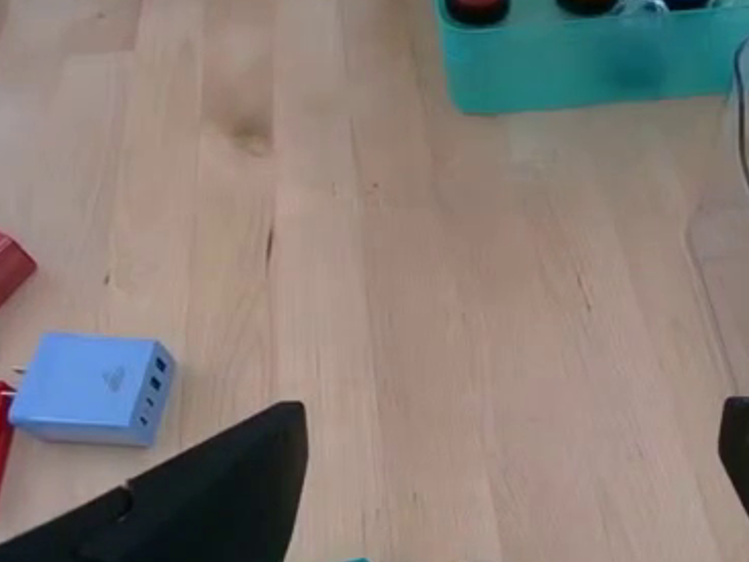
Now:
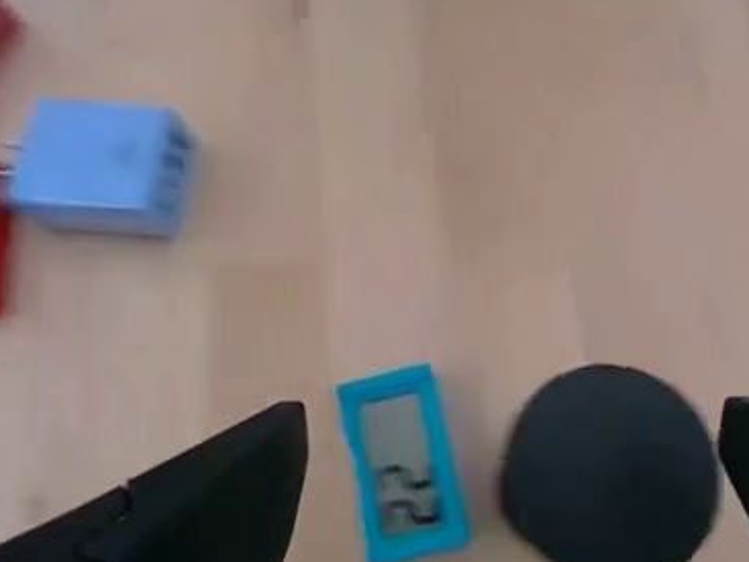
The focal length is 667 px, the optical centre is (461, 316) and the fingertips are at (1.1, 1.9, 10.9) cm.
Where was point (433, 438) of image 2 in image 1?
out of view
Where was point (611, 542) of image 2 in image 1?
out of view
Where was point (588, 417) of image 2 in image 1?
out of view
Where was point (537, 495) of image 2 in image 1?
out of view
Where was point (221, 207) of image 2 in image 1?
[191, 421]
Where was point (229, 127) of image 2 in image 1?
[204, 354]
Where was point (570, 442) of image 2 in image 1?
out of view
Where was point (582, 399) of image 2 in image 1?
out of view
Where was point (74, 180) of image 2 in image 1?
[67, 399]
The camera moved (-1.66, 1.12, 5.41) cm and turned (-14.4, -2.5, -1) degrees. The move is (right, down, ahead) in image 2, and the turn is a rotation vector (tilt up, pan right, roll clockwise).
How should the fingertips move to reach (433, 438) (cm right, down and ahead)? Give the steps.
Same point in image 1: out of view, so can't triangulate
Depth by eye ≈ 22.9 cm
Right of the camera = (x - centre x) * depth / focal length = (433 - 461) * 22.9 / 667 = -1.0 cm
Down from the camera = (y - centre y) * depth / focal length = (438 - 316) * 22.9 / 667 = 4.2 cm
Offset = (right, down, depth) - fingertips = (-1.0, 4.2, 22.9) - (1.1, 1.9, 10.9) = (-2.1, 2.3, 12.0) cm
Between the fingers? no
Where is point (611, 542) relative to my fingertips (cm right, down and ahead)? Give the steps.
Same point in image 1: out of view, so can't triangulate
Depth by eye ≈ 13.7 cm
Right of the camera = (x - centre x) * depth / focal length = (611 - 461) * 13.7 / 667 = 3.1 cm
Down from the camera = (y - centre y) * depth / focal length = (542 - 316) * 13.7 / 667 = 4.6 cm
Offset = (right, down, depth) - fingertips = (3.1, 4.6, 13.7) - (1.1, 1.9, 10.9) = (2.0, 2.7, 2.8) cm
Between the fingers? no
